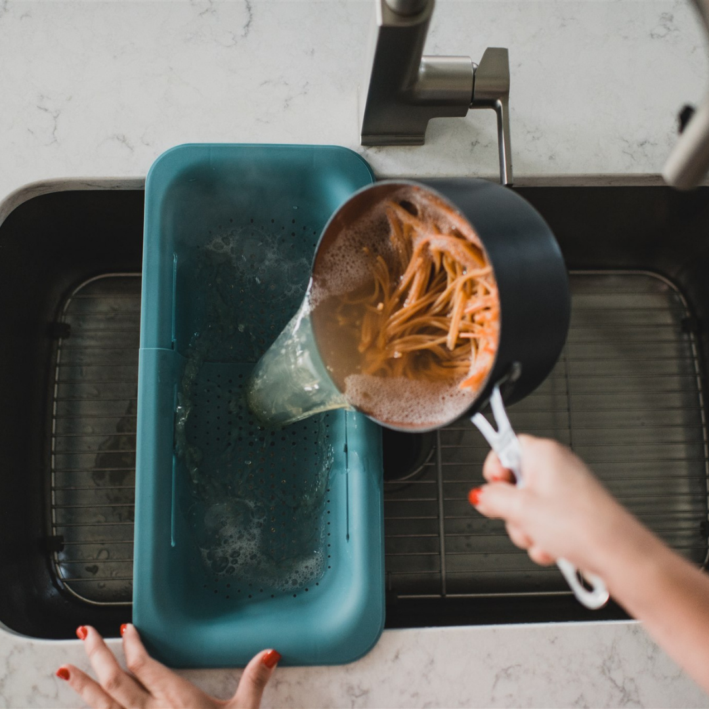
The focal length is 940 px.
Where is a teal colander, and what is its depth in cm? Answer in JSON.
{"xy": [204, 446], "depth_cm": 95.9}
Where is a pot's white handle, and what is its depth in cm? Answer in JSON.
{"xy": [513, 463], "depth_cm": 65.0}
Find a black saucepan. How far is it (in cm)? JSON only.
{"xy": [513, 274], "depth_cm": 64.2}
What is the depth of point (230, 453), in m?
0.972
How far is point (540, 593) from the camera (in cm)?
102.3
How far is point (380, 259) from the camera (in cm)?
79.6
